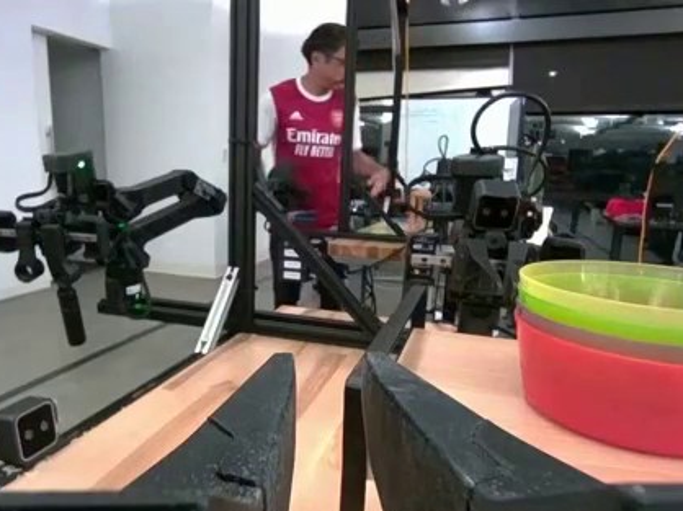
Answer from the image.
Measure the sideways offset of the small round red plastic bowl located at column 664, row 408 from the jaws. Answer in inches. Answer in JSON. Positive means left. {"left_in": -5.8}
